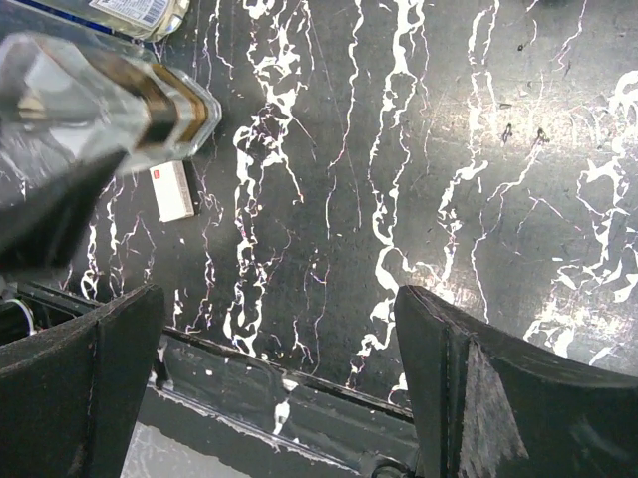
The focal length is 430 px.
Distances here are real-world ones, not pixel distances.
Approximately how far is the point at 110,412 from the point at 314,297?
28.4cm

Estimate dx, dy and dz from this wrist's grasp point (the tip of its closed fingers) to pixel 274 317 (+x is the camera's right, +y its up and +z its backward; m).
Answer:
(-0.028, -0.054, -0.253)

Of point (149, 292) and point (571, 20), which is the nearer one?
point (149, 292)

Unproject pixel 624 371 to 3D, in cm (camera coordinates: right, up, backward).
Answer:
(20.8, -9.1, -29.9)

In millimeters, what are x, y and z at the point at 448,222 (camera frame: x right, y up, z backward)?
(98, 12, -332)

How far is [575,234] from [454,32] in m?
0.166

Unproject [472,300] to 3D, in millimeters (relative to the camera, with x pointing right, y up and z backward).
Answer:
(116, -47, -332)

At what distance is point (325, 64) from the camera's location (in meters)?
0.354

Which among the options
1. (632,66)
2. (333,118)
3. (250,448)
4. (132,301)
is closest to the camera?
(132,301)

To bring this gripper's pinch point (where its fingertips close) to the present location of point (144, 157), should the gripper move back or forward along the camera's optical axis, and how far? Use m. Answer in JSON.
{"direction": "forward", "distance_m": 0.152}

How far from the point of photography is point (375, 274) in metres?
0.359

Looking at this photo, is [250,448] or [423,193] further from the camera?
[250,448]

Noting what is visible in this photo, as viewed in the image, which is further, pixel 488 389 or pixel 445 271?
pixel 445 271

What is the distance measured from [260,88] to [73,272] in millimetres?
324

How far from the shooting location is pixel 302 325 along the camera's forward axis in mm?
392

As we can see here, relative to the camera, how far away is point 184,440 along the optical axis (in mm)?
466

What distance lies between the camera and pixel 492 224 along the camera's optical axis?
1.051 feet

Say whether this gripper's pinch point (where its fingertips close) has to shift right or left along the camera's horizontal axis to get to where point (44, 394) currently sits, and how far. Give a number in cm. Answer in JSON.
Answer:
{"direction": "left", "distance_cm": 3.7}

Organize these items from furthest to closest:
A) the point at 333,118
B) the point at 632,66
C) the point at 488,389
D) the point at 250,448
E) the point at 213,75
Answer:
the point at 250,448, the point at 213,75, the point at 333,118, the point at 632,66, the point at 488,389

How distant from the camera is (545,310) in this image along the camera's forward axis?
31.3cm

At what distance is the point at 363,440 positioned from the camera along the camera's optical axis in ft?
1.258

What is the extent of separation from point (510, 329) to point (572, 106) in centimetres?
16.1

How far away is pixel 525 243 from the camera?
1.028 feet

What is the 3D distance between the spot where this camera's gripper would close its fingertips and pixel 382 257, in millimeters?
217

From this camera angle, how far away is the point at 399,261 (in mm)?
350

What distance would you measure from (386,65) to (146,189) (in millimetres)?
269

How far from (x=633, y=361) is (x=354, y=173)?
237 millimetres
